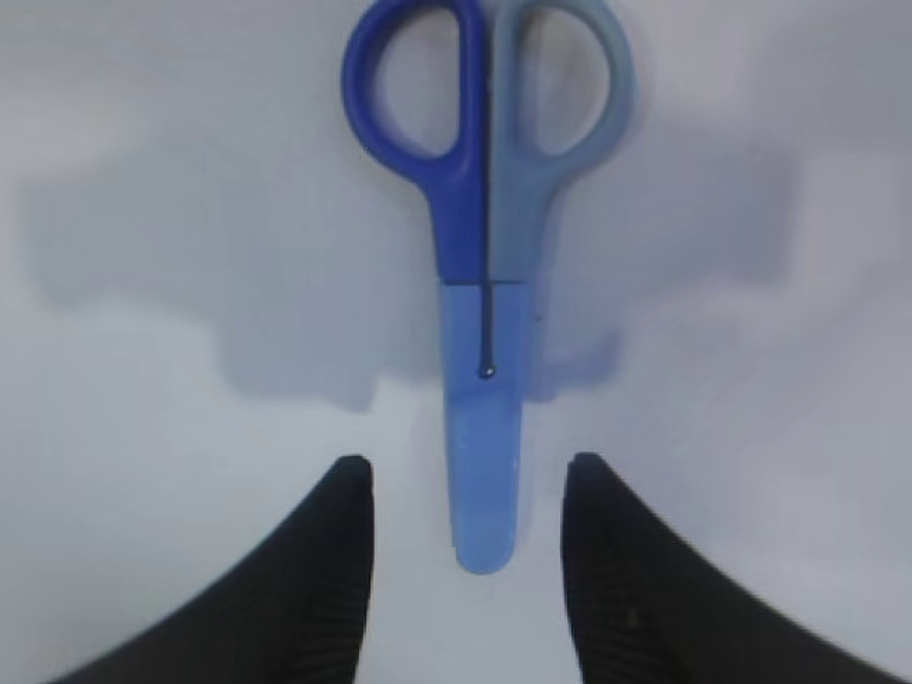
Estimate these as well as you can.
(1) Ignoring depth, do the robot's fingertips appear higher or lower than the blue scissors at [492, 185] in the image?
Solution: lower
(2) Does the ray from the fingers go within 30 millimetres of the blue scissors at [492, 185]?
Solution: no
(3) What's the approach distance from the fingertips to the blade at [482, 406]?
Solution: 2.9 centimetres
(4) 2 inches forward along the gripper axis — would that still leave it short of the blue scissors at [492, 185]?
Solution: no
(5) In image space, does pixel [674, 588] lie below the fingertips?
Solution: yes
